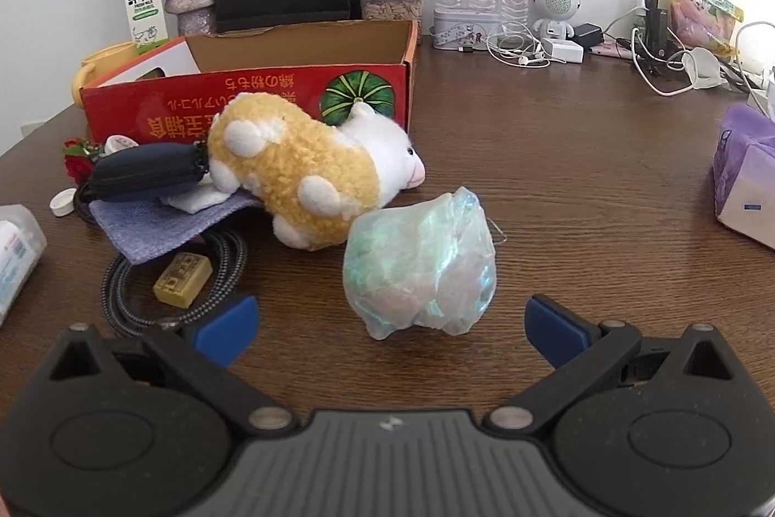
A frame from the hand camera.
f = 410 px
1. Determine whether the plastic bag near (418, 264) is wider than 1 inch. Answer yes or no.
yes
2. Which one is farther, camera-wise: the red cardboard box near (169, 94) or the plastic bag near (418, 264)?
the red cardboard box
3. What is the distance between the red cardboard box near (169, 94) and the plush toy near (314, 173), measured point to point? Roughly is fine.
8 inches
